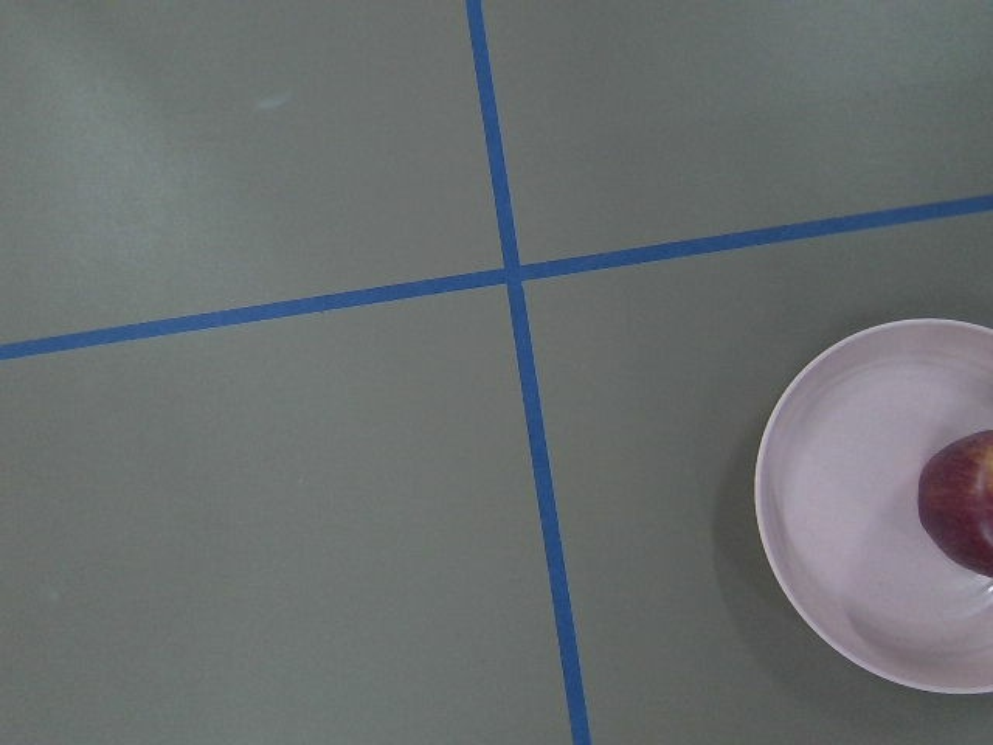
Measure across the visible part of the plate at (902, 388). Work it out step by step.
Actual span: about 18.7 cm
Opposite edges: (874, 328), (874, 672)
Span in the image = 672 - 328 = 344 px
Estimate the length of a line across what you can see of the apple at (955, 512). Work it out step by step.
Actual span: about 6.2 cm
Opposite edges: (955, 441), (955, 561)
Span in the image = 561 - 441 = 120 px
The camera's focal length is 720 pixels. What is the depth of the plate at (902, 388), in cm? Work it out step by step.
Distance from the camera = focal length * actual span / span in the image = 720 * 18.7 / 344 = 39.1 cm
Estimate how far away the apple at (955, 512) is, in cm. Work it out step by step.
Distance from the camera = focal length * actual span / span in the image = 720 * 6.2 / 120 = 37.2 cm
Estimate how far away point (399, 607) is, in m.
0.43
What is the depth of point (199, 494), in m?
0.45
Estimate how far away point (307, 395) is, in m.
0.45
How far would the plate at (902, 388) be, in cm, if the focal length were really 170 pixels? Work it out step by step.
Distance from the camera = focal length * actual span / span in the image = 170 * 18.7 / 344 = 9.2 cm
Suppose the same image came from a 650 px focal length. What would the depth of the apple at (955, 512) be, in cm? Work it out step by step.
Distance from the camera = focal length * actual span / span in the image = 650 * 6.2 / 120 = 33.6 cm
